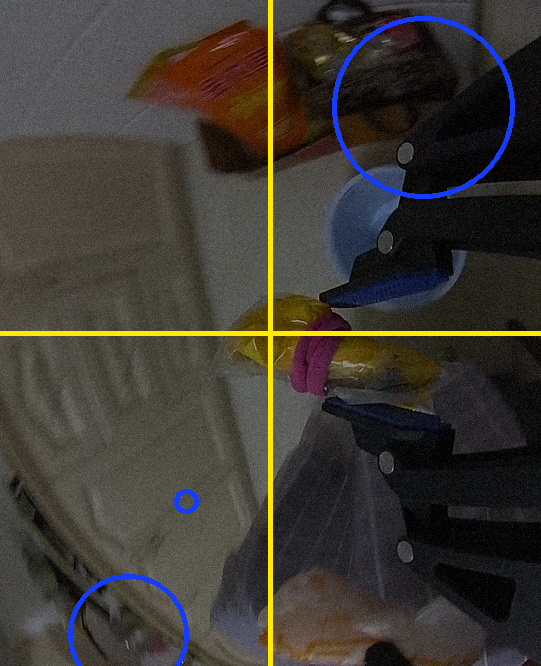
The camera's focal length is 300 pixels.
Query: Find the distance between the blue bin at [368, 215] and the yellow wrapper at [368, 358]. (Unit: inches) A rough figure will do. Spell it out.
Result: twenty-four inches
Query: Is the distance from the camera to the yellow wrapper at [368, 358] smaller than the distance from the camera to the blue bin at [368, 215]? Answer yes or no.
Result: yes
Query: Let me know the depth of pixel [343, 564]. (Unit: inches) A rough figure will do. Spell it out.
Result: nine inches
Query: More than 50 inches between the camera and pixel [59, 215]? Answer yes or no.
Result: no
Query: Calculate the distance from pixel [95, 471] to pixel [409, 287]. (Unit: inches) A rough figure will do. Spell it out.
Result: thirty-two inches
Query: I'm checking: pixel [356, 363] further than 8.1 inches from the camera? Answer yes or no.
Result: no
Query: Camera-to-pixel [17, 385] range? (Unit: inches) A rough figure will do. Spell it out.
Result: nineteen inches
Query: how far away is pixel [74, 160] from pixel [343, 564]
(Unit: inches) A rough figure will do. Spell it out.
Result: thirty-seven inches
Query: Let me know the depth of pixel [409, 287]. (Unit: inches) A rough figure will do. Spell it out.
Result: three inches
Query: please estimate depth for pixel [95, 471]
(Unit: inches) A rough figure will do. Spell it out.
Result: twenty-five inches
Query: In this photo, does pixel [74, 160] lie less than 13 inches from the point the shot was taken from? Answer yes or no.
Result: no
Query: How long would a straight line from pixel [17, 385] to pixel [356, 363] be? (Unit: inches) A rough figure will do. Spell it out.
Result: twenty-seven inches
